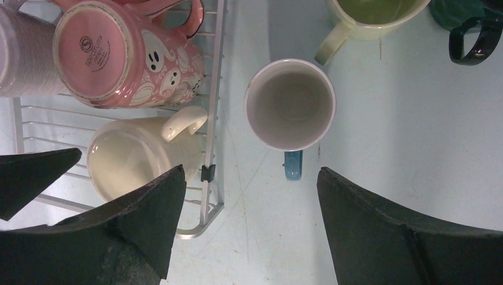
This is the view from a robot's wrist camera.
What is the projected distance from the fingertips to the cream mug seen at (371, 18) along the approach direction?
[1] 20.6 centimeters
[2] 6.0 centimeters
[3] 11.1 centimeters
1
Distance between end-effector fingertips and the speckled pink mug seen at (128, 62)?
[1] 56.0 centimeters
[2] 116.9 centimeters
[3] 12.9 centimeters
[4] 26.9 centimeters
3
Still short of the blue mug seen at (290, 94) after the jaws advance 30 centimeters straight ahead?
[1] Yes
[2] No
2
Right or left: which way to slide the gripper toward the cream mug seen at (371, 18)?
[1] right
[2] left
1
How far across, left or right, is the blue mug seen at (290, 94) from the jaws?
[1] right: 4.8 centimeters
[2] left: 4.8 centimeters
1
